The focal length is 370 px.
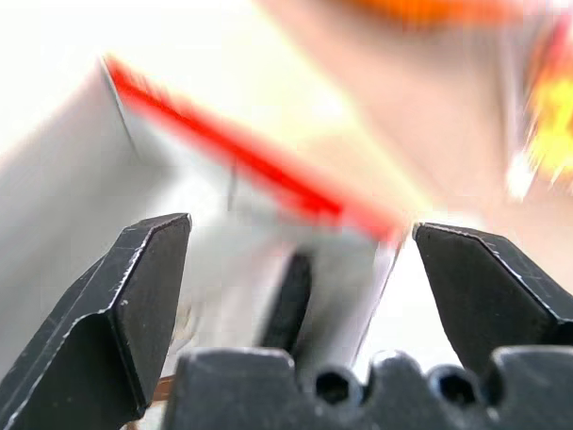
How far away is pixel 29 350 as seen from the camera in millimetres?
52

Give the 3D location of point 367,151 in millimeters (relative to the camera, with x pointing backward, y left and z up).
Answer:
(-246, -53, 42)

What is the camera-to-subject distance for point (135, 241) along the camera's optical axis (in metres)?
0.071

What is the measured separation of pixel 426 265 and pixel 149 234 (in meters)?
0.070

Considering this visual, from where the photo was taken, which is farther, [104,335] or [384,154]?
[384,154]

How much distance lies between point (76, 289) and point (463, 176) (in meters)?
0.252

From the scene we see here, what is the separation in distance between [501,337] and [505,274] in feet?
0.039

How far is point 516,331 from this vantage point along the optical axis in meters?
0.067

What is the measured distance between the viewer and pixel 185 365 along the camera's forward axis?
0.166ft

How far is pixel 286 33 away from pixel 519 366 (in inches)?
10.23

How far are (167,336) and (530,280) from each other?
0.071 metres

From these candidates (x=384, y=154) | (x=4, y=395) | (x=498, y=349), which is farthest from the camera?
(x=384, y=154)

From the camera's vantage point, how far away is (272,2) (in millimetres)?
270

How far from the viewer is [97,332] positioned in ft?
0.185

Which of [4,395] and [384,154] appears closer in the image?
[4,395]

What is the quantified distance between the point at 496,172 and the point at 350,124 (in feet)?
0.355

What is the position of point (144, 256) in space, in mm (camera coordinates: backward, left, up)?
(-68, 26, -8)

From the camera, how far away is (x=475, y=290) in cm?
7.8

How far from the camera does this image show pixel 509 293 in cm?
6.8

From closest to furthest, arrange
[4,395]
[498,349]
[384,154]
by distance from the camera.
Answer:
[4,395]
[498,349]
[384,154]

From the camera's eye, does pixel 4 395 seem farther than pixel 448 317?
No

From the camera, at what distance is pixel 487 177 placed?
0.259 meters

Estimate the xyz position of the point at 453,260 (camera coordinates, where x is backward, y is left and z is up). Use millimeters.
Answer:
(-86, -38, -10)
